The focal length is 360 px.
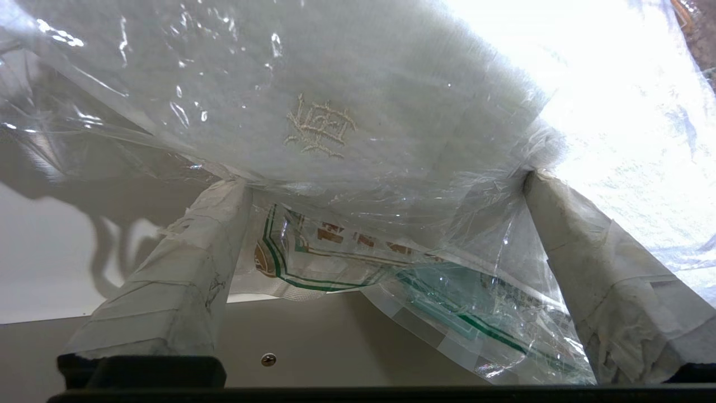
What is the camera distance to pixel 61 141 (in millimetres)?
140

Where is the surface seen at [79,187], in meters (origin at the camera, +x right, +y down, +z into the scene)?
(-0.118, -0.007, 0.150)

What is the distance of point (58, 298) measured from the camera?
17.5 cm

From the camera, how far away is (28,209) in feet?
0.492

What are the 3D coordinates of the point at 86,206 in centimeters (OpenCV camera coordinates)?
(-11.8, 0.1, 15.4)

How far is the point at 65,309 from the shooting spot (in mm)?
179

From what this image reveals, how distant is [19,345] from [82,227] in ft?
0.253

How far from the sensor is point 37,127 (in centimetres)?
13.6

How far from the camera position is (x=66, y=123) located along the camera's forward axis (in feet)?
0.451

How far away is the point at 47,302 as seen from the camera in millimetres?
175

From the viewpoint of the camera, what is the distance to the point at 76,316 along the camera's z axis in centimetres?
18.2

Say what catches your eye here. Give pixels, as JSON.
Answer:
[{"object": "brown packet", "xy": [358, 258]}]
